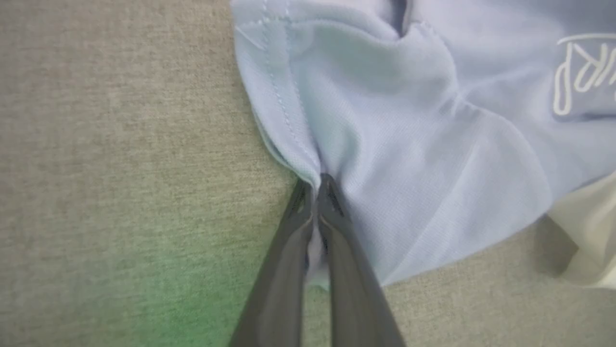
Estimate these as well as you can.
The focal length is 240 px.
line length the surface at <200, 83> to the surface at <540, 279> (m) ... 0.183
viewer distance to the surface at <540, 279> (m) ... 0.113
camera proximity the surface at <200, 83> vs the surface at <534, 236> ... surface at <200, 83>
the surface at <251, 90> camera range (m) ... 0.085
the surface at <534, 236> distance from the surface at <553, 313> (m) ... 0.046
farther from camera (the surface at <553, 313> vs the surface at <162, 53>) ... surface at <553, 313>
